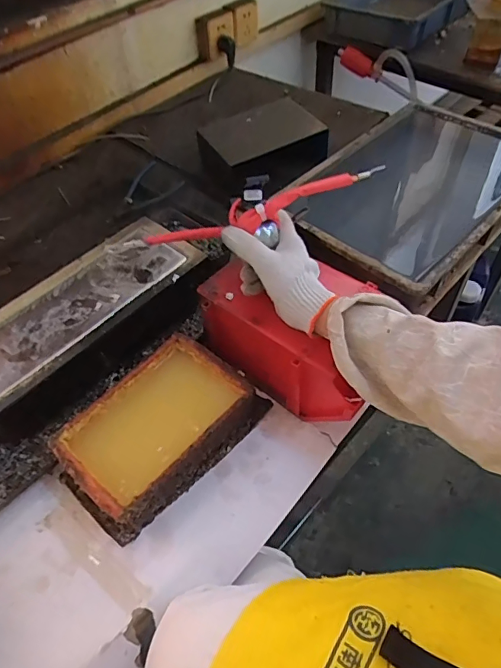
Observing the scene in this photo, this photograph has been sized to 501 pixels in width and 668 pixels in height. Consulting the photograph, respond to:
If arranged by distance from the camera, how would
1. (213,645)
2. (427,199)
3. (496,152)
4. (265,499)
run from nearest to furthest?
(213,645) → (265,499) → (496,152) → (427,199)

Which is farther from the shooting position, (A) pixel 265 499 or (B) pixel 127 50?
(B) pixel 127 50

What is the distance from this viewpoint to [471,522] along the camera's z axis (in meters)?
1.232

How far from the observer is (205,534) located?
20.26 inches

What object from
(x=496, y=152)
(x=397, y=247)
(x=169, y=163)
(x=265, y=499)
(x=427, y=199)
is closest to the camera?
(x=265, y=499)

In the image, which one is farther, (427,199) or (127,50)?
(427,199)

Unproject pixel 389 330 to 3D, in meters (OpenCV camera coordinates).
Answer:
(0.127, -0.004, 0.433)

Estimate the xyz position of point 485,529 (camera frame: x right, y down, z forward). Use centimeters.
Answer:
(60.2, 50.1, 121.4)

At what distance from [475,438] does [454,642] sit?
16.1 centimetres

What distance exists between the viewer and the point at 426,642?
14.73 inches

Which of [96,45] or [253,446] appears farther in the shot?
[96,45]

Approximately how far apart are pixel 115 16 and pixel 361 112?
569 mm

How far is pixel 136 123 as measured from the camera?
1.114m

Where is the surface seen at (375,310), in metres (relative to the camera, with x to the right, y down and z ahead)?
(0.120, -0.022, 0.454)

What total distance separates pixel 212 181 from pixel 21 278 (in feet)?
1.332

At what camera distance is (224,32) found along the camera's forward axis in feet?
3.944

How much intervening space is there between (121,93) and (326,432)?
3.117 feet

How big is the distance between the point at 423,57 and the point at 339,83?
0.320m

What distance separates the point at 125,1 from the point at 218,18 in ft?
0.873

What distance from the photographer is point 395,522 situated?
4.131ft

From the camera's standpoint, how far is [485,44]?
4.106 feet

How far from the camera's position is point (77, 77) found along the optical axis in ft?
3.311

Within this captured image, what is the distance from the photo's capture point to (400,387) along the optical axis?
1.421 feet
